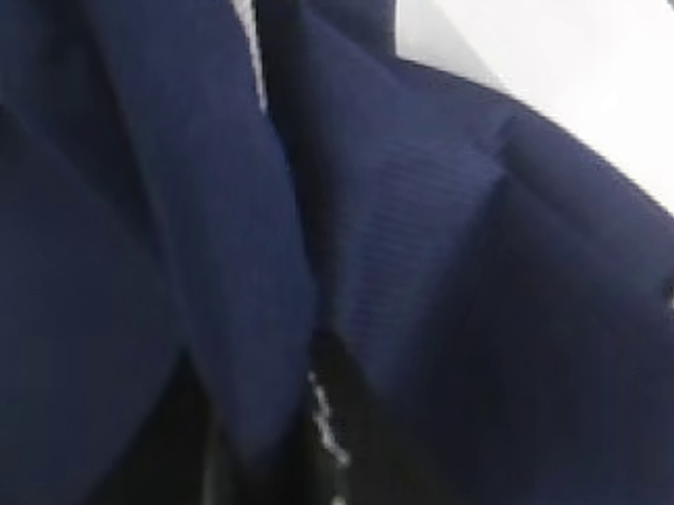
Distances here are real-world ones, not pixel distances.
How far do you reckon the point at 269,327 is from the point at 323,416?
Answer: 0.010 meters
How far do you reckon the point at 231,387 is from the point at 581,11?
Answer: 0.300 meters
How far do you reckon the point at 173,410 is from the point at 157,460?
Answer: 0.009 meters
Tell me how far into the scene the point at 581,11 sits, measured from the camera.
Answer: 0.362 meters
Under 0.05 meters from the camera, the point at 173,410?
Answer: no
